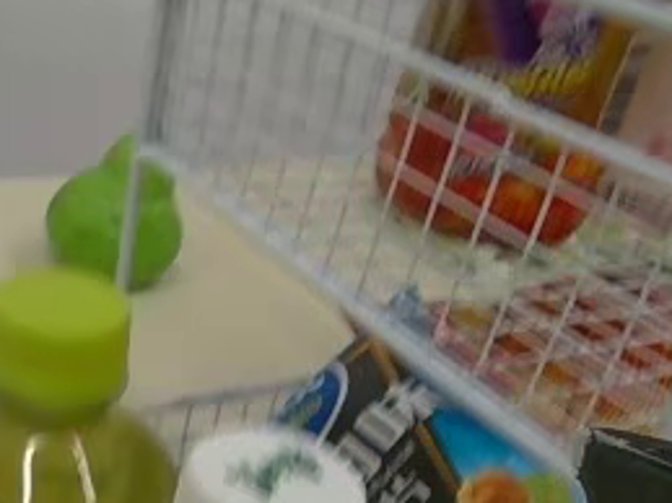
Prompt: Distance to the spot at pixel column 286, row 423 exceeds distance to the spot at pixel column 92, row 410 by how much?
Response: 11.7cm.

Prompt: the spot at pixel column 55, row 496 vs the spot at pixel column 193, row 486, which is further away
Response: The spot at pixel column 55, row 496.

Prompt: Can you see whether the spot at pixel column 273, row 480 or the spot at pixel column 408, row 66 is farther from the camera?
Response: The spot at pixel column 408, row 66.

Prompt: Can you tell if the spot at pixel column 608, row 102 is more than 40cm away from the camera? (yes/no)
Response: No.

